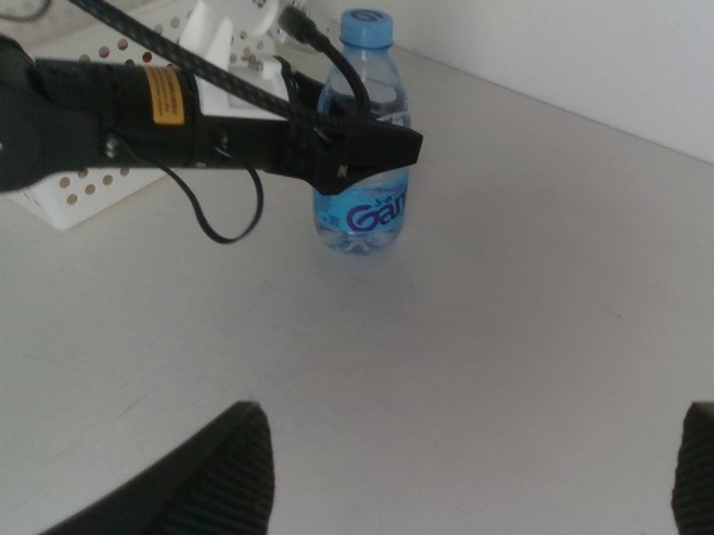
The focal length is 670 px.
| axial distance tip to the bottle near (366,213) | 35.2 centimetres |
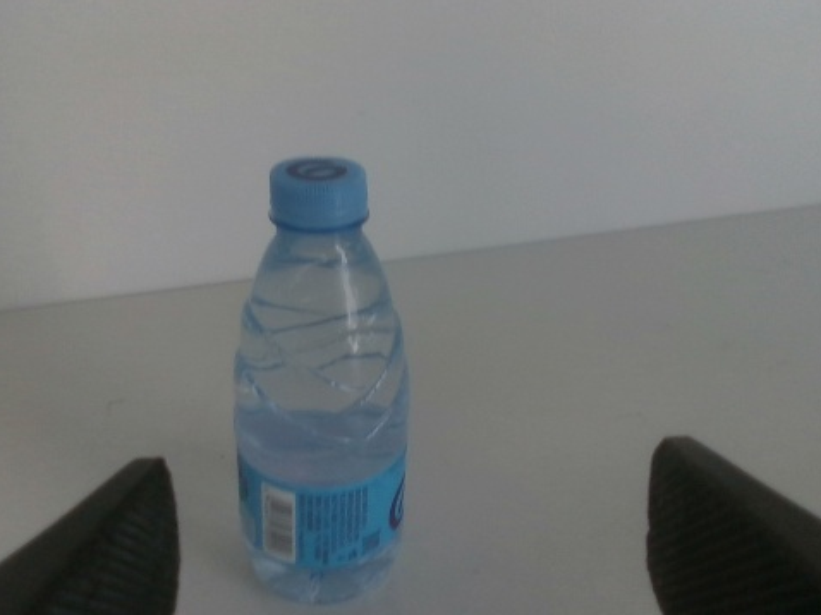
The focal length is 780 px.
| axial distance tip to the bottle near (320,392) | 14.3 centimetres |
